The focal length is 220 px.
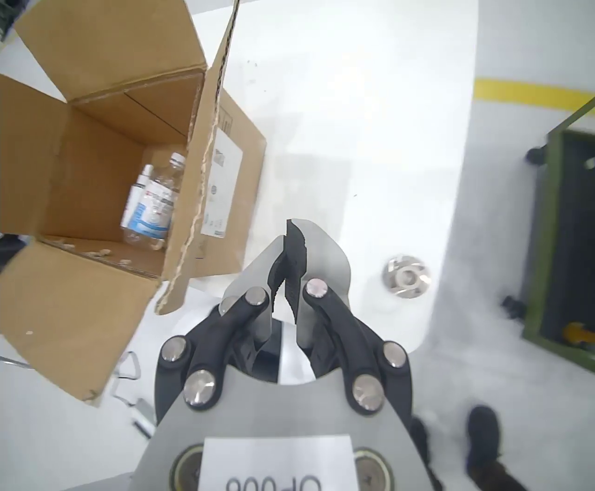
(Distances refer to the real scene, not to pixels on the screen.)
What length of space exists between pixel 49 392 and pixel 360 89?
8.440 feet

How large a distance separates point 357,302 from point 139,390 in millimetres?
1482

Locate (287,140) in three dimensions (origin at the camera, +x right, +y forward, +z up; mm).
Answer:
(-2, 376, 168)

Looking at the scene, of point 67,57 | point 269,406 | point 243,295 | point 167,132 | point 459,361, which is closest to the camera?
point 269,406

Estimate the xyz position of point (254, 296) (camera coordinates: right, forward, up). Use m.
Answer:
(-0.013, 0.085, -0.022)

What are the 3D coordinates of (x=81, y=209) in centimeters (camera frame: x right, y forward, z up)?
(-37.7, 39.2, 5.5)

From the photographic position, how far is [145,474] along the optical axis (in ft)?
0.140

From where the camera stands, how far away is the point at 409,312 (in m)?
0.290

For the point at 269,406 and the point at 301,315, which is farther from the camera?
the point at 301,315

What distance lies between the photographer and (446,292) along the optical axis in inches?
31.45

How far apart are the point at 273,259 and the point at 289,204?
26.3 cm

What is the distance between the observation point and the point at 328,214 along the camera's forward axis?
0.342 metres

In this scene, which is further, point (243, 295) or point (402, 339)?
point (402, 339)

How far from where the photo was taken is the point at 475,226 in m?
0.788

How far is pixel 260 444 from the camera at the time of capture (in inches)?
1.88

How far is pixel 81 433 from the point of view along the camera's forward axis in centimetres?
132.1

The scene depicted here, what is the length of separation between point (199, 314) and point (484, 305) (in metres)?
1.002

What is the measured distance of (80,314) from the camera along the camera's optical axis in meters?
0.228

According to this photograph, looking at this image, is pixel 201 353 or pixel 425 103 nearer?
pixel 201 353

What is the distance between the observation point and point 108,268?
0.255 metres

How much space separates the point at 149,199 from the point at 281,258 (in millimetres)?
367

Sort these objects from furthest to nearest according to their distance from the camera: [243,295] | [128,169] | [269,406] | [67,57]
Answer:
[128,169], [67,57], [243,295], [269,406]

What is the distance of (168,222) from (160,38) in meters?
0.272
